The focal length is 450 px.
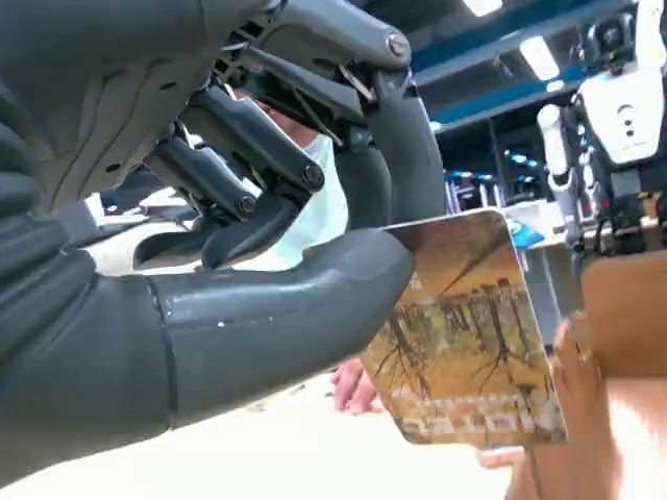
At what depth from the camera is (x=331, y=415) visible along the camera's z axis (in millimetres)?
491

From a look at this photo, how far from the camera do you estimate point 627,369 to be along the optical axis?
0.21 meters

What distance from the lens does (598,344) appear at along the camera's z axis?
8.22 inches

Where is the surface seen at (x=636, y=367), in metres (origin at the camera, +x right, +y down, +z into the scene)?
(0.147, 0.057, 0.205)

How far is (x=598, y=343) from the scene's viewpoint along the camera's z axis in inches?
8.21

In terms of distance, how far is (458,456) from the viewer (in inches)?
13.35

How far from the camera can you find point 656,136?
1636 millimetres

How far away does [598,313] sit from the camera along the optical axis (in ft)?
0.67

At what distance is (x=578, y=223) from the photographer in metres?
1.88

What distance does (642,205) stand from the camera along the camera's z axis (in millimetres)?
1730

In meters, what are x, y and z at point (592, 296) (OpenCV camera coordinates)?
(0.124, 0.022, 0.205)
